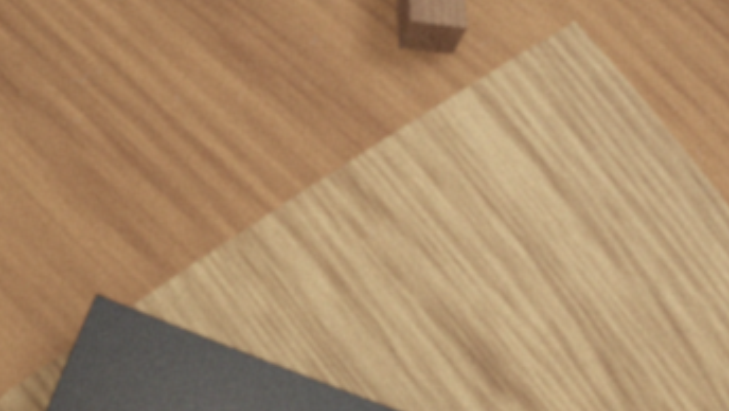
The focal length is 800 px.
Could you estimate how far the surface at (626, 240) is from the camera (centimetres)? Roughly 30.7 cm
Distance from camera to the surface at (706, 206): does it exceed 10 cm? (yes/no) Yes
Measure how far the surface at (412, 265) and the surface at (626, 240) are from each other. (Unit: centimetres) Roughly 9.1 cm
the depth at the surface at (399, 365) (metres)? Roughly 0.269 m
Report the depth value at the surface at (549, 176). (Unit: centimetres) Roughly 31.0 cm
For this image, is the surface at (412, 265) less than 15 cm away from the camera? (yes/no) No
